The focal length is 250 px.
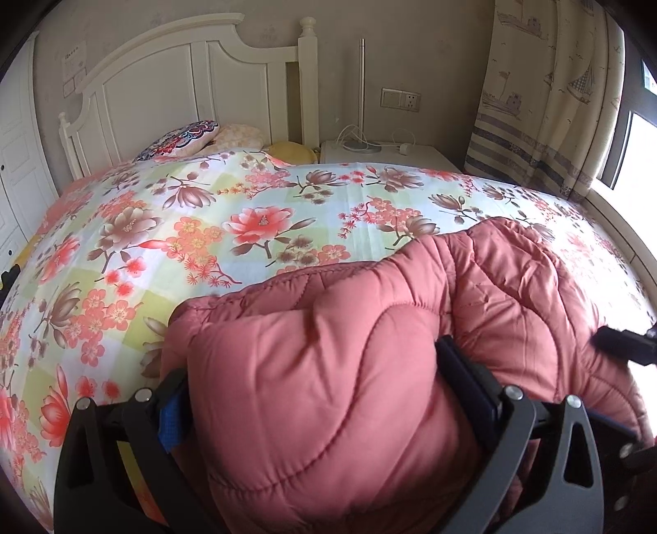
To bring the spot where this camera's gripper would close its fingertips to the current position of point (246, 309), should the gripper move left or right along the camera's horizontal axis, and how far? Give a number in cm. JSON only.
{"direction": "left", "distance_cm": 3.8}

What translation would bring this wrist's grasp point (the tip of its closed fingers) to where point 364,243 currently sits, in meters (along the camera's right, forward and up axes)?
(0.039, 0.137, 0.063)

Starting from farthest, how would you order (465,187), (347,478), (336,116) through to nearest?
(336,116), (465,187), (347,478)

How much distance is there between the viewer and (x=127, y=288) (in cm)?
18.0

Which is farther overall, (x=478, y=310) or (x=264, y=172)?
(x=264, y=172)

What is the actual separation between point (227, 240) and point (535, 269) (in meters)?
0.292

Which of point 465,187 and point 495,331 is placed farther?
point 465,187

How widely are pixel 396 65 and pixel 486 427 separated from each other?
118.1 cm

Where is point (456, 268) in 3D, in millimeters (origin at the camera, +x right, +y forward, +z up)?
(78, 139, 1)

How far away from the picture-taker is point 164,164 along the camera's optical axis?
333 millimetres

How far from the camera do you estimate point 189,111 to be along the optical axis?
2.785 ft

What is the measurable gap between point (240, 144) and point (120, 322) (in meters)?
0.831

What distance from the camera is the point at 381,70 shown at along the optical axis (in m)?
0.796

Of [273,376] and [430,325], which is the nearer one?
[273,376]

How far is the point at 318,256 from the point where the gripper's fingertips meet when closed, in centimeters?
13.3

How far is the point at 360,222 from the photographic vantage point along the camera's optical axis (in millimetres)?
296

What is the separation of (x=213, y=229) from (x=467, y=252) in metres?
0.261

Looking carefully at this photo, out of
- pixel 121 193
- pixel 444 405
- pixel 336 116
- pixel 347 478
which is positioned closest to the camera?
pixel 347 478

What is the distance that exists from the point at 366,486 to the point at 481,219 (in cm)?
35.7

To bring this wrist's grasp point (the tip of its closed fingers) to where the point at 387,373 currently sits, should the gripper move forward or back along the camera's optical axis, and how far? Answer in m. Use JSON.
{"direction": "back", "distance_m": 0.048}

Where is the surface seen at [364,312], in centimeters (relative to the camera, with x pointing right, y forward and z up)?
(1.4, 9.8, -1.6)

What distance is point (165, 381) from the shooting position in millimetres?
80

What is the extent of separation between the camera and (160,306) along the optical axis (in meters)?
0.190

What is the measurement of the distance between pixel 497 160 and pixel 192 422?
1046mm

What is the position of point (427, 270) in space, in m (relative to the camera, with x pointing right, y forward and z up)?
(0.054, 0.131, 0.000)

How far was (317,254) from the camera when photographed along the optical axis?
256 millimetres

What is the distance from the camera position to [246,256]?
25.5cm
